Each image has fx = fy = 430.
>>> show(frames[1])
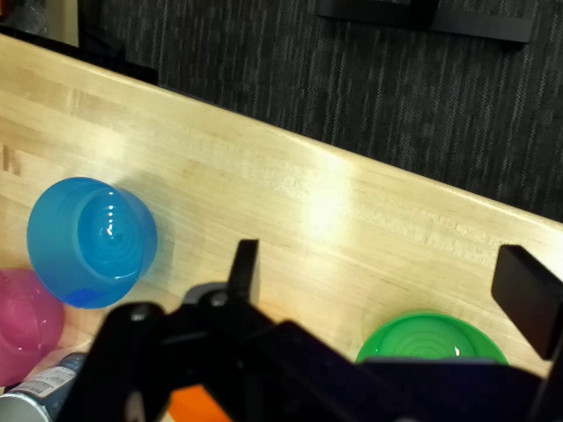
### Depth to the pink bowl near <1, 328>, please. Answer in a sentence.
The pink bowl near <1, 328> sits about 47.1 centimetres away.

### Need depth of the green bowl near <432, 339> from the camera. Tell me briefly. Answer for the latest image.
36.7 centimetres or so.

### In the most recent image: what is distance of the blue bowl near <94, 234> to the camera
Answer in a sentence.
The depth is 44.4 centimetres.

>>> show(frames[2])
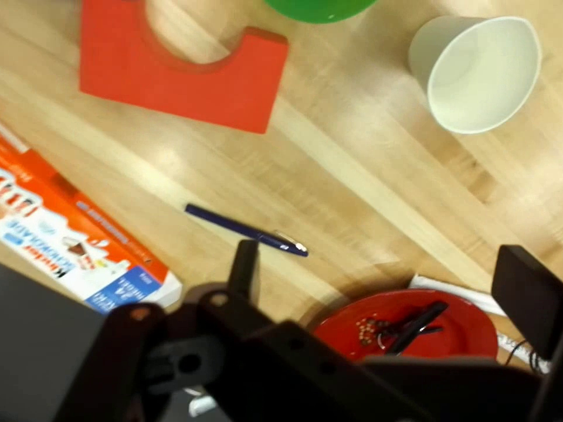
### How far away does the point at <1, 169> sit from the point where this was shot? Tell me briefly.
39.7 centimetres from the camera.

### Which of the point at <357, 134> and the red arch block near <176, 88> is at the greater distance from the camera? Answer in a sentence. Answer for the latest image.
The farther one is the point at <357, 134>.

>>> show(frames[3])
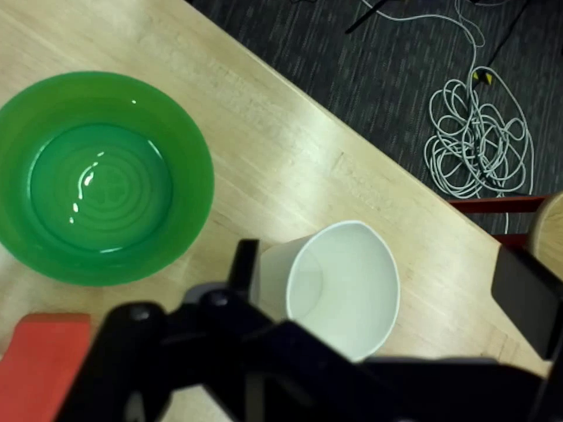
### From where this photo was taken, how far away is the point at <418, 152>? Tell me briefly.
Maybe 172.0 centimetres.

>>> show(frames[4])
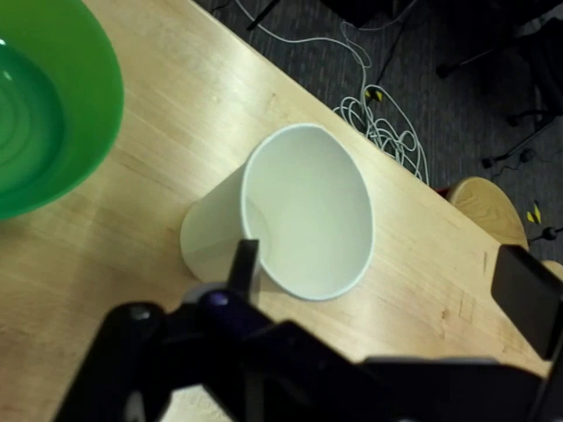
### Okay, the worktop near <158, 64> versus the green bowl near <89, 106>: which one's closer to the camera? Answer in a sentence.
It's the green bowl.

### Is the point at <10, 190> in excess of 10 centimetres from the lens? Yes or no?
yes

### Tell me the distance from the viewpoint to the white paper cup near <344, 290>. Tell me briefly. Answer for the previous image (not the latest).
Approximately 29.8 centimetres.

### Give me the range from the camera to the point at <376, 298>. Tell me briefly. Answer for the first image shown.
Around 37.9 centimetres.

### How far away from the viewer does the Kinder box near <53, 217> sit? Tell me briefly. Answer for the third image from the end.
About 42.6 centimetres.

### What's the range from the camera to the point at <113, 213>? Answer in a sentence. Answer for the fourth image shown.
The point at <113, 213> sits about 23.5 centimetres away.

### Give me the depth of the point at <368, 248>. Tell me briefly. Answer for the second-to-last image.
26.7 centimetres or so.

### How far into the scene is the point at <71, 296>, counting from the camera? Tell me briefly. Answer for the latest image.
Maybe 21.6 centimetres.

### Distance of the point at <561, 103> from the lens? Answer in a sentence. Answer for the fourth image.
I'd estimate 203.6 centimetres.

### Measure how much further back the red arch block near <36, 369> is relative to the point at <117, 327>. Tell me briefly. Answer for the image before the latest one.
13.1 centimetres.

